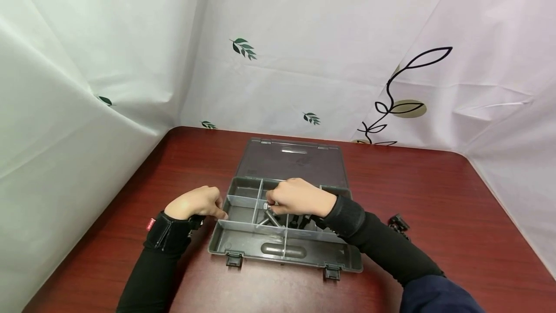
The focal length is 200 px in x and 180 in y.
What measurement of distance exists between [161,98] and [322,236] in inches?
20.64

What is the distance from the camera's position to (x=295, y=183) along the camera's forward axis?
0.369m

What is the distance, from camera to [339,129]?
0.637 meters

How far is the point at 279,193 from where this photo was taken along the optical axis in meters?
0.358

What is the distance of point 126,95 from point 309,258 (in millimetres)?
558

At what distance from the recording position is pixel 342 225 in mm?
311

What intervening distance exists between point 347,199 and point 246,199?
249 mm

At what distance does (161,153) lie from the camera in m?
0.613

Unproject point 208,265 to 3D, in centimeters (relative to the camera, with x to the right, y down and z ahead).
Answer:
(-14.0, 24.3, 40.5)

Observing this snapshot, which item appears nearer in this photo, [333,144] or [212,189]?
[212,189]

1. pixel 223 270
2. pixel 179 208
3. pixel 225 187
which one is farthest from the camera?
pixel 225 187

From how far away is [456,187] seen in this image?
564mm

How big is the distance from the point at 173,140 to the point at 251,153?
0.847ft

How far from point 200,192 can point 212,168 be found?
0.714 feet

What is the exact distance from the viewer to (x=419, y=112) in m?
0.532

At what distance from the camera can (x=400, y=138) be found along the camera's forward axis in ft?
2.044

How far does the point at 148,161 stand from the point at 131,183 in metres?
0.081

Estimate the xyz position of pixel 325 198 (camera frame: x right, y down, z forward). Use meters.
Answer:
(0.079, 0.077, 0.336)

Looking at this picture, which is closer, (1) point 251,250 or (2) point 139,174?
(1) point 251,250

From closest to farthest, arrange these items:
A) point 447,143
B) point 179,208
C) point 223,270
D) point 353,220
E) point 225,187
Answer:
1. point 353,220
2. point 179,208
3. point 223,270
4. point 225,187
5. point 447,143

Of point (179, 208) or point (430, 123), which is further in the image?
point (430, 123)

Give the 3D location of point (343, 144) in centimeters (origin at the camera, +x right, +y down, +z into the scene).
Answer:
(22.2, -4.6, 67.6)

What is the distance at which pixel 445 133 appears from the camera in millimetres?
591
